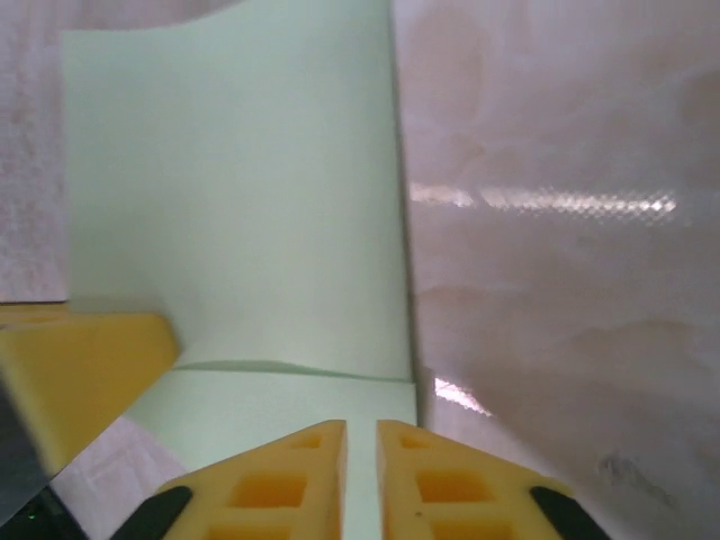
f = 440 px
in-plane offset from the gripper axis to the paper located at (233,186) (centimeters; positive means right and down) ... -4.2, -3.5
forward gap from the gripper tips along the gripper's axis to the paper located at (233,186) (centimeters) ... 7.6
